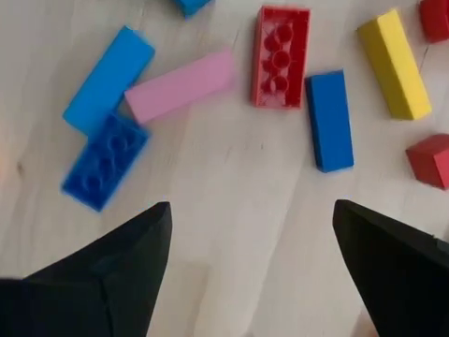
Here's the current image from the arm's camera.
### An arm moving in from the image's left side grabs the first object it reaches horizontally. Which is it, the long blue studded brick @ x=127, y=56 or the pink bar? Format: JSON
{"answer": "the long blue studded brick"}

### Which way does the long blue studded brick @ x=127, y=56 travel if it's shoved inward, toward the photo's middle, left or right? Format: JSON
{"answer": "right"}

